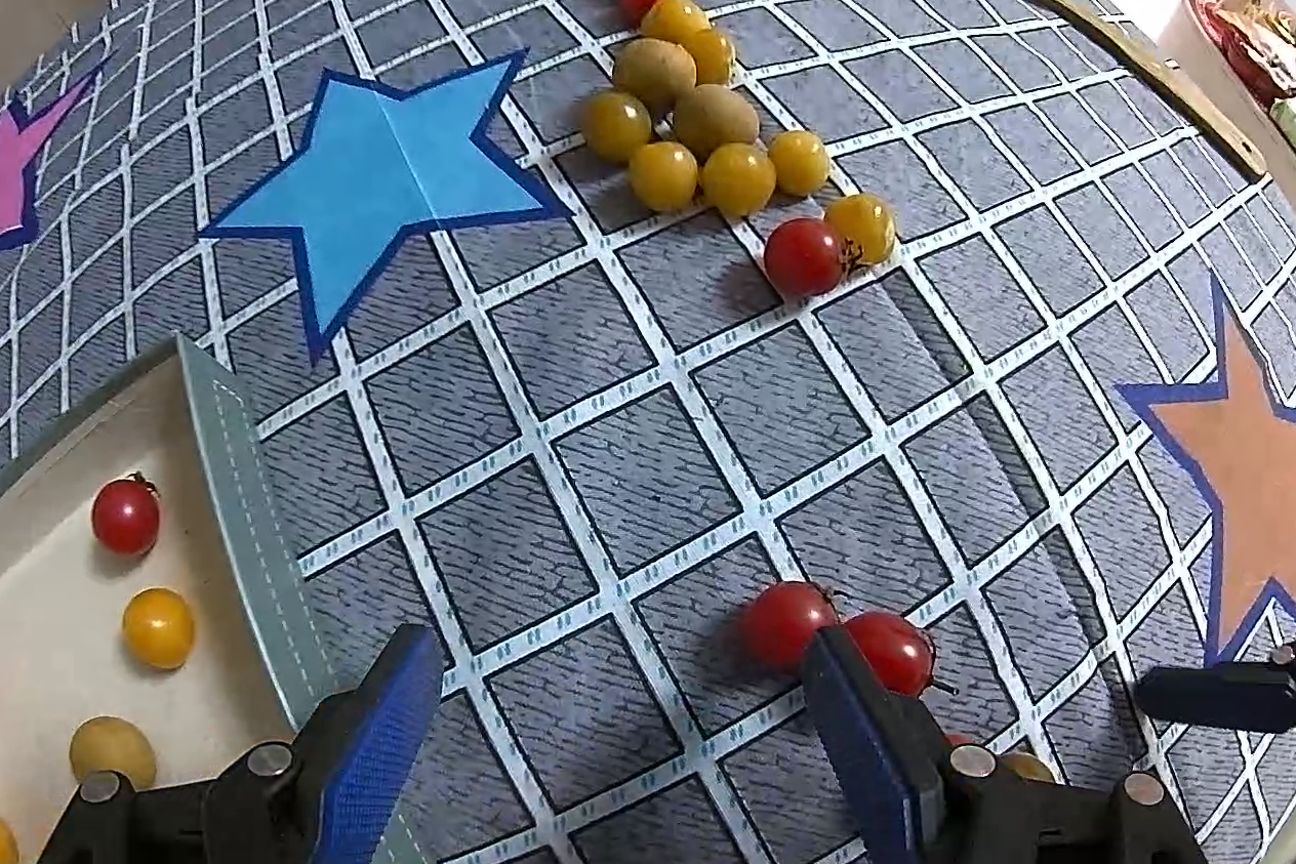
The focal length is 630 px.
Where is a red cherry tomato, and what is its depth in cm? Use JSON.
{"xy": [781, 620], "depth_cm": 13.2}
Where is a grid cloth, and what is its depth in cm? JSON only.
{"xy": [565, 440], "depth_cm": 15.7}
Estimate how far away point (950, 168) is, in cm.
17.9
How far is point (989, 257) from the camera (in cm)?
17.0
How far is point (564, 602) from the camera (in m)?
0.147
